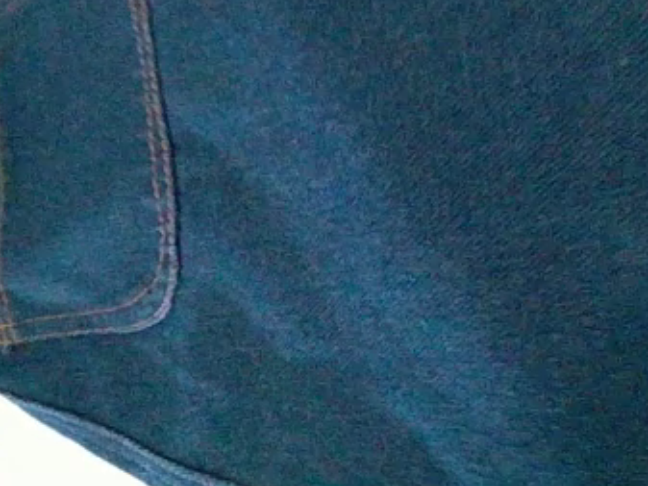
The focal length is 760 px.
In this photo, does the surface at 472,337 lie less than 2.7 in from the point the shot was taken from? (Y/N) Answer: N
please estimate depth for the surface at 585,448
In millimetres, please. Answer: 134 mm
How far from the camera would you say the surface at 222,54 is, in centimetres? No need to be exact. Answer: 18 cm
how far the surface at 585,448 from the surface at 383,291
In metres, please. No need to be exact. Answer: 0.05 m
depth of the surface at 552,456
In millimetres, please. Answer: 139 mm
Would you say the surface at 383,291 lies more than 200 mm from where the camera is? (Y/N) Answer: N
